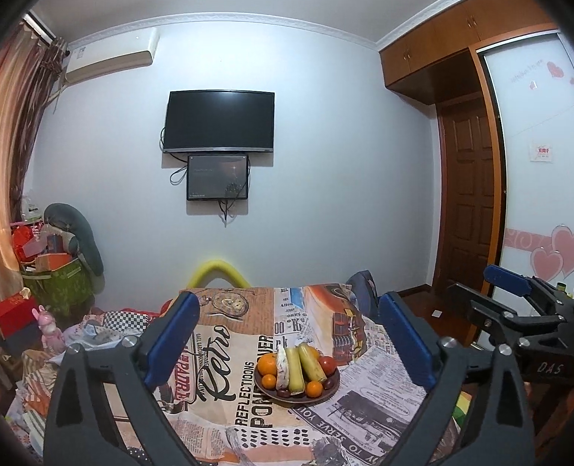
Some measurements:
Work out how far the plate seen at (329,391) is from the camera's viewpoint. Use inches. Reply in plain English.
It's 15.2 inches away.
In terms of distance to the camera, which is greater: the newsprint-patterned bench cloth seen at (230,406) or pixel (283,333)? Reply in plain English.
Pixel (283,333) lies farther out.
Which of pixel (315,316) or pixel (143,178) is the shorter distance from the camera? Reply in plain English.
Pixel (315,316) is closest.
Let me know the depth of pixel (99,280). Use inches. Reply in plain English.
Estimated at 49.1 inches.
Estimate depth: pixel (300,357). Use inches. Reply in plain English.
About 18.0 inches from the camera.
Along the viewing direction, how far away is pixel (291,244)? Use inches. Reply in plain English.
Maybe 64.3 inches.
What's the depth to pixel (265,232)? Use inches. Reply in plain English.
I'd say 61.8 inches.
